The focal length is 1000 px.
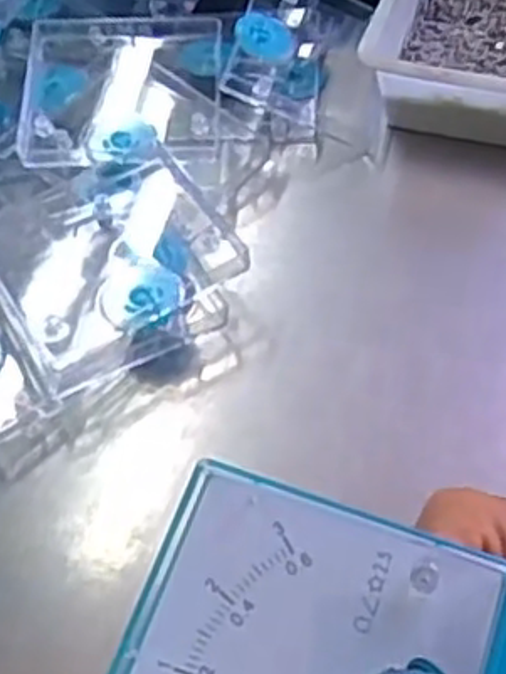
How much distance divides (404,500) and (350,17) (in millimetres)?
295

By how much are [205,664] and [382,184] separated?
1.063 feet

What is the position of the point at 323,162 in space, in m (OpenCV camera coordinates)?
(0.037, -0.093, 0.524)

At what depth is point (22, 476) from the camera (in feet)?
1.417

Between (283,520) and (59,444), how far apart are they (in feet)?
0.653

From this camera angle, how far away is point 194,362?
46.7 centimetres

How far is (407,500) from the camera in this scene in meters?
0.405

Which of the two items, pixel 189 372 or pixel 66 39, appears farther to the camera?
pixel 66 39

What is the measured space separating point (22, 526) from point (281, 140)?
0.239 meters

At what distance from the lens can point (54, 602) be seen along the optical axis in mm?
395

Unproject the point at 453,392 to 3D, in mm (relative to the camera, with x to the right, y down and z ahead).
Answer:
(87, 24, 432)

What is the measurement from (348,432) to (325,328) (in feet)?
0.169

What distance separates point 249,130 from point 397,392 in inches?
6.96

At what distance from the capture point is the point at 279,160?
1.786 feet

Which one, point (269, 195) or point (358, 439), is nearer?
point (358, 439)

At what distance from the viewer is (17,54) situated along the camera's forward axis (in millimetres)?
580

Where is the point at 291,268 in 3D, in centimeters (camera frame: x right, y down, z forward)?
(1.9, -3.3, 47.7)

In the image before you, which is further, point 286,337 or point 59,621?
point 286,337

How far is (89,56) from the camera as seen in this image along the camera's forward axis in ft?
1.800

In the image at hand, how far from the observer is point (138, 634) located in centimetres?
25.2

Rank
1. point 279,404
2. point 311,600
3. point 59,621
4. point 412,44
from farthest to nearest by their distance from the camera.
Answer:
point 412,44 → point 279,404 → point 59,621 → point 311,600

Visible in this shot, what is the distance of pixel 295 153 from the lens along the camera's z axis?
538 millimetres

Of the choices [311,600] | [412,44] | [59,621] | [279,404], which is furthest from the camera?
[412,44]
